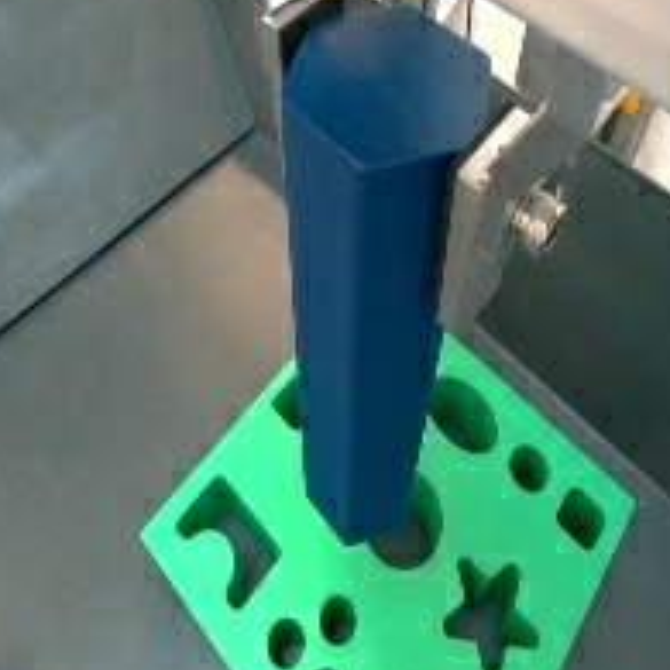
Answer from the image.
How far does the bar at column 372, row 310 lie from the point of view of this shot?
0.135 meters.
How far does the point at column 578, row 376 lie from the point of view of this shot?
0.412 meters.
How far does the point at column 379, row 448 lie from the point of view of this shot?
0.177 meters.
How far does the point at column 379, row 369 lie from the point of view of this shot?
0.151 meters.
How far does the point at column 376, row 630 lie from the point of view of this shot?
0.316 meters.
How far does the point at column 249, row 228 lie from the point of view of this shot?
0.529 meters.
